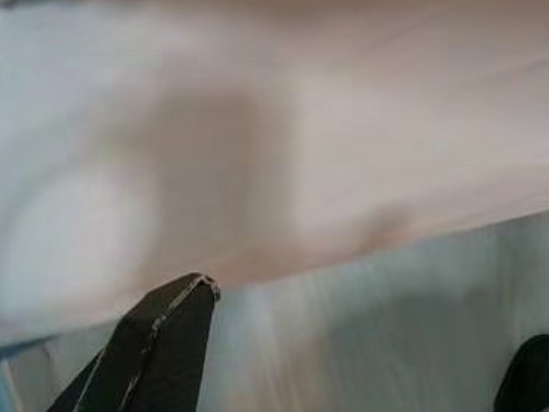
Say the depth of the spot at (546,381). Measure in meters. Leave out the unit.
0.575
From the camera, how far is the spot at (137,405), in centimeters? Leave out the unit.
7.7
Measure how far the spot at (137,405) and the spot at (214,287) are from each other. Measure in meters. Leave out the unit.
0.047
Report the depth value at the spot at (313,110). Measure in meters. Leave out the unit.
0.255
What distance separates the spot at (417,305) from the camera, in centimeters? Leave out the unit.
64.2
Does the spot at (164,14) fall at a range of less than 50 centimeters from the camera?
Yes.
